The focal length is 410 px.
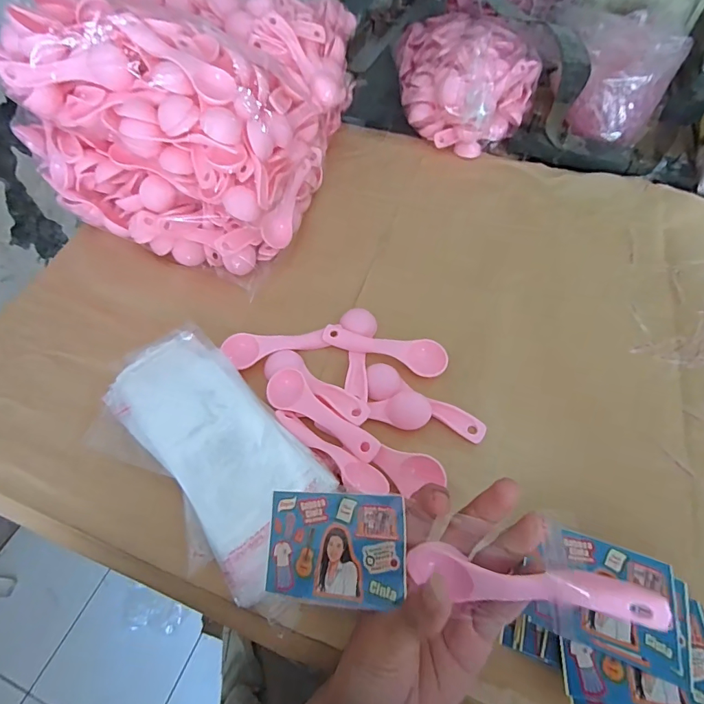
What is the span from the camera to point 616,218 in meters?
0.509

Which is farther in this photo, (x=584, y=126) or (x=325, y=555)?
(x=584, y=126)

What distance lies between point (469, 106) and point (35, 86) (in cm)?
46.0

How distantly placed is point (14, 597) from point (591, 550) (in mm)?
1358

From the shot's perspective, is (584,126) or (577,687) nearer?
(577,687)

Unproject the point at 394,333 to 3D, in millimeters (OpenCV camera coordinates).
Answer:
(41, -18, 402)

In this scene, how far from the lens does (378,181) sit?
528 millimetres

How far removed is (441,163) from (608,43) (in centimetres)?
29.3

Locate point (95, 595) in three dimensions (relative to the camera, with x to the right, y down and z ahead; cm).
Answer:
(-65.7, 62.6, 101.7)

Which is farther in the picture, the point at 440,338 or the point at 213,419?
the point at 440,338

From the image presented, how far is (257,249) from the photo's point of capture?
44.4 cm

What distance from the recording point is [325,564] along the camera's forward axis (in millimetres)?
241

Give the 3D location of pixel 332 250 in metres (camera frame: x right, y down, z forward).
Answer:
(-0.022, -0.110, 0.451)

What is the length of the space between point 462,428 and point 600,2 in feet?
2.398

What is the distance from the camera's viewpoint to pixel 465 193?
0.529 metres

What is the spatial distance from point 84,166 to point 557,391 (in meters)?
0.515

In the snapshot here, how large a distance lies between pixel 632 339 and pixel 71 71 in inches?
22.51

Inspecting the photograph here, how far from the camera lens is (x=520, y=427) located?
13.81 inches

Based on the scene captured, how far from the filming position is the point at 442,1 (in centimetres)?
84.6

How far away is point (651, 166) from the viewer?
1.816ft

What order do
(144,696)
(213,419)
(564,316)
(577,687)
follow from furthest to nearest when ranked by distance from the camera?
(144,696), (564,316), (213,419), (577,687)

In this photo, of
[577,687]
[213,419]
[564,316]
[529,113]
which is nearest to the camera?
[577,687]

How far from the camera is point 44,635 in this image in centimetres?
97.3
